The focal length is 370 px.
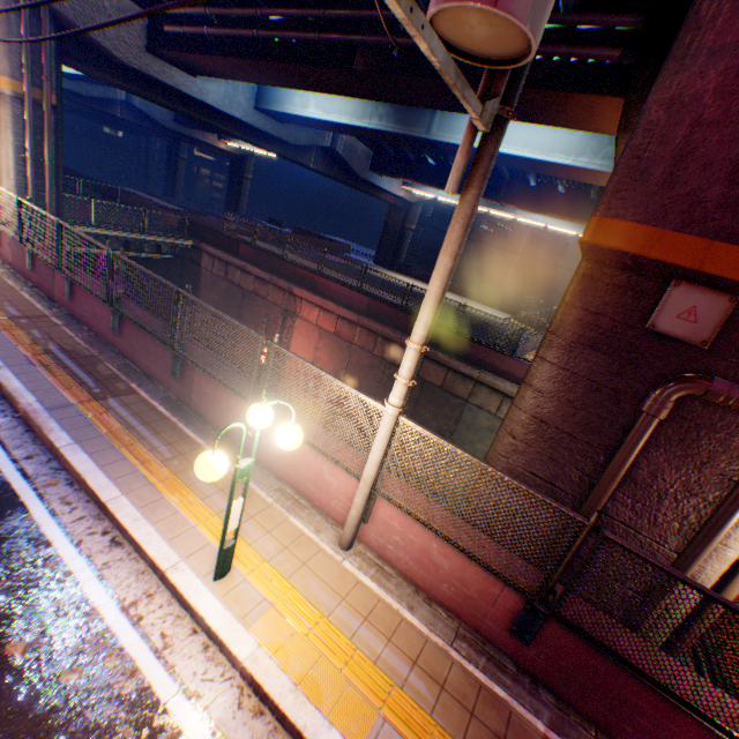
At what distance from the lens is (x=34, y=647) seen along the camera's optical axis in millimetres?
3477

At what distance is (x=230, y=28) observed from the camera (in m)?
12.3

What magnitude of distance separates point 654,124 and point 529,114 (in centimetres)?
662

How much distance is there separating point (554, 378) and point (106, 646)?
233 inches

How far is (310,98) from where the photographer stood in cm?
1741

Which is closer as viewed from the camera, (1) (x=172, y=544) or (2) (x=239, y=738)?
(2) (x=239, y=738)

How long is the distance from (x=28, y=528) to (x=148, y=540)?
56.0 inches

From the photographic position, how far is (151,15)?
9.32 feet

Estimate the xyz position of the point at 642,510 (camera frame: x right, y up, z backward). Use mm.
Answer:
(3516, -1821, -4758)

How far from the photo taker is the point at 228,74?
14.6 m

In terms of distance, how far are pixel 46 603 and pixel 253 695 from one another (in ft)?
7.69

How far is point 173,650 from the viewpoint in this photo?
12.3ft

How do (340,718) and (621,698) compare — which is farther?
(621,698)

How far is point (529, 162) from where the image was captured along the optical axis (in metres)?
13.5

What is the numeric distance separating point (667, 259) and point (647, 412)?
1.76 metres

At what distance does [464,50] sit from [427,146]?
14877 millimetres

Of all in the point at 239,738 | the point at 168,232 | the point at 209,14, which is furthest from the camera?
the point at 168,232

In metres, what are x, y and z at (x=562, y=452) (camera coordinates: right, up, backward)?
(2.69, -1.15, -5.15)

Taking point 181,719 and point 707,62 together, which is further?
point 707,62

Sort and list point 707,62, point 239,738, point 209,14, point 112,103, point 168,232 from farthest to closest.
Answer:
point 112,103 > point 168,232 > point 209,14 > point 707,62 > point 239,738

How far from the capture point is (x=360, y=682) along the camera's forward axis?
3795 millimetres

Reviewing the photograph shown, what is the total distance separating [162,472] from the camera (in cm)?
554

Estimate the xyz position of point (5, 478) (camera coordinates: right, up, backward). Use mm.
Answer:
(-4895, -1466, -4965)
